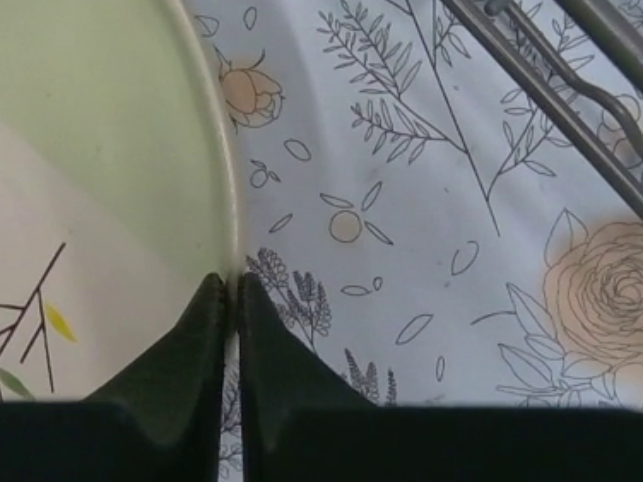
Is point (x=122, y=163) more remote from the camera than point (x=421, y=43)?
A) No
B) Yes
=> A)
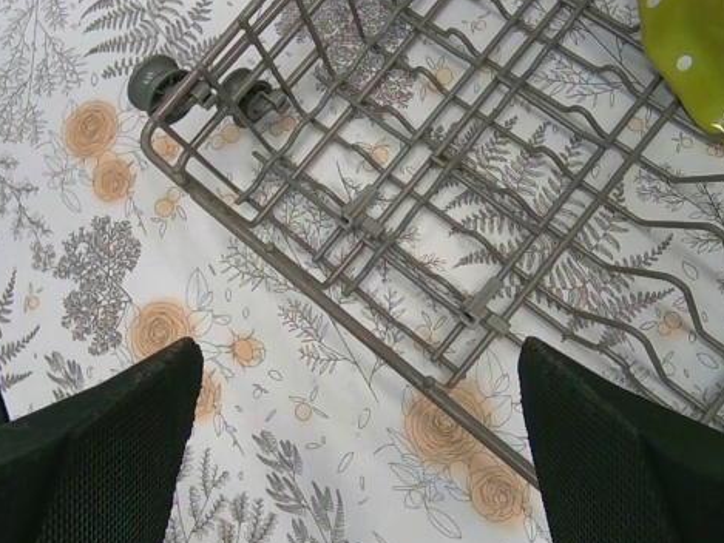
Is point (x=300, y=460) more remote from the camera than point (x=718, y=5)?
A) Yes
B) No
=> A)
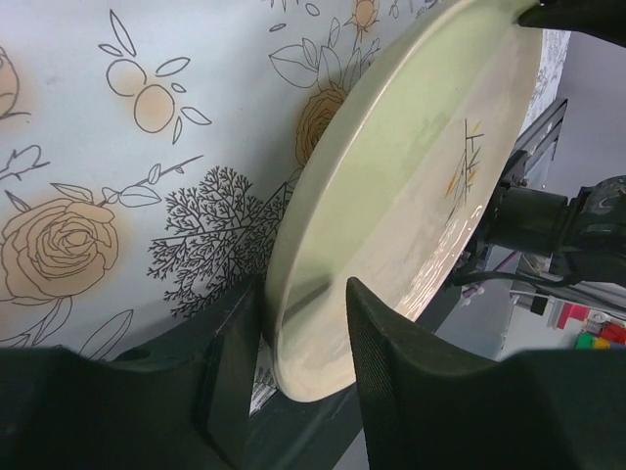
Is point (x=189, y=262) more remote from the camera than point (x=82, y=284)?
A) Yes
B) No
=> A)
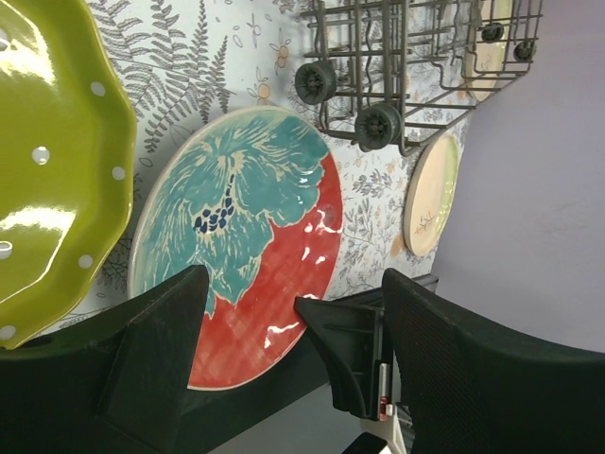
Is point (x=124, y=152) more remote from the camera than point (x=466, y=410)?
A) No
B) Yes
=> B)
